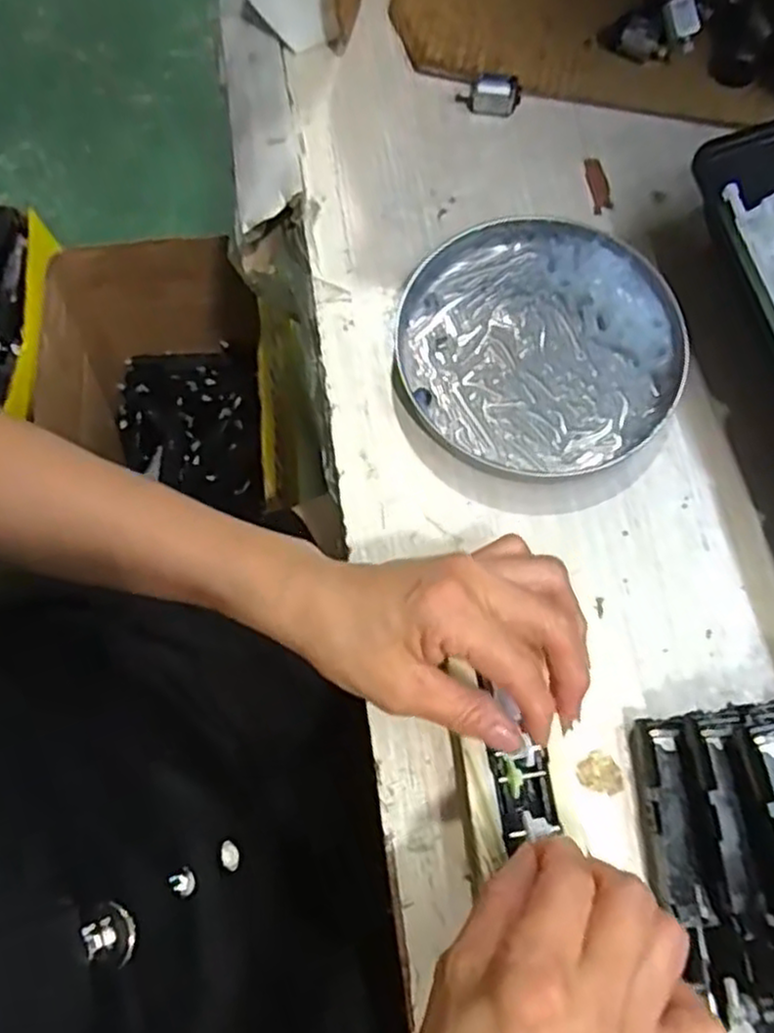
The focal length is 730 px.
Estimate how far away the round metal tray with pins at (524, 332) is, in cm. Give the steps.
Edge pixels: (394, 349), (689, 349)
Actual size ≈ 15.5 cm
Size in pixels = 689 − 394 = 295 px
Distance = focal length × actual size / size in pixels = 730 × 15.5 / 295 = 38.4 cm
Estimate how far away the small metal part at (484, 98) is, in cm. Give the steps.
Edge pixels: (456, 95), (519, 102)
Actual size ≈ 3.7 cm
Size in pixels = √((519 − 456)² + (102 − 95)²) = 63 px
Distance = focal length × actual size / size in pixels = 730 × 3.7 / 63 = 42.9 cm
